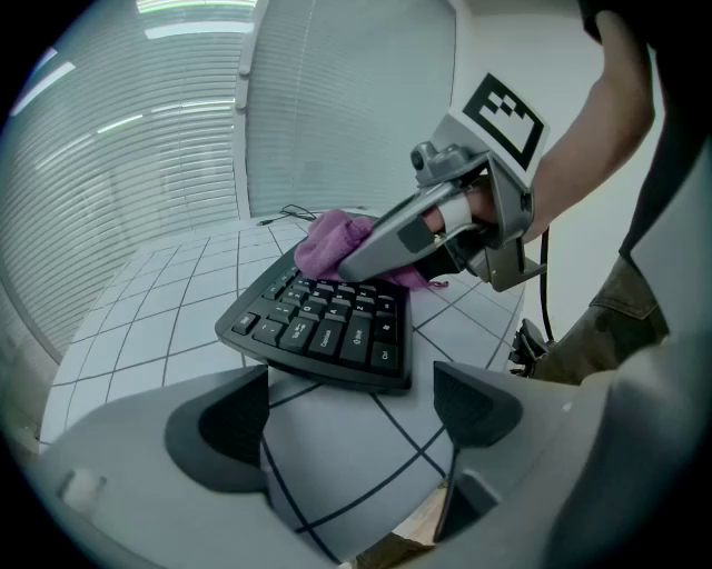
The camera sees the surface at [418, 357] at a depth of 124 mm.
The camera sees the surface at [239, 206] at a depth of 421 mm.
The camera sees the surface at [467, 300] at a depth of 193 mm.
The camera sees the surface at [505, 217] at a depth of 90 mm.
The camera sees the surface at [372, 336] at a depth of 114 mm.
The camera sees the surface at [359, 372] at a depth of 92 mm.
